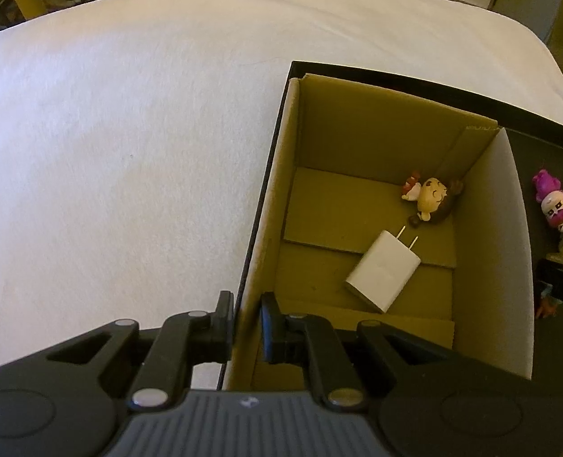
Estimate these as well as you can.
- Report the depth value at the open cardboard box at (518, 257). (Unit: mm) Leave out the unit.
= 161
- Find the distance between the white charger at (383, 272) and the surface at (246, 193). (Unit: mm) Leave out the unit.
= 127
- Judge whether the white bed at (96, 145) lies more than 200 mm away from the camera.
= yes
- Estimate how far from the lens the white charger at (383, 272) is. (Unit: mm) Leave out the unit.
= 219
